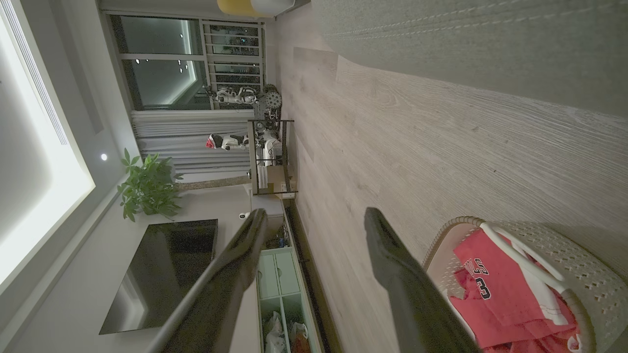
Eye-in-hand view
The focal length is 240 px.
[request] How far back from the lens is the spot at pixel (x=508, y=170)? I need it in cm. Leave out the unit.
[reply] 45.2
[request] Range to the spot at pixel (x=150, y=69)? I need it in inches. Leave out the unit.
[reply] 139.2
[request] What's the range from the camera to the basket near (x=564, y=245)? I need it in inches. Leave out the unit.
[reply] 13.3
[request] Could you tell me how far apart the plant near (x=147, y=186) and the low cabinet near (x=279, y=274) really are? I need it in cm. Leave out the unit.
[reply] 267.7
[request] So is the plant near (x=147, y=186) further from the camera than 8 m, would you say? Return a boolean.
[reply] False
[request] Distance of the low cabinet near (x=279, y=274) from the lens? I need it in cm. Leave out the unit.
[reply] 188.6
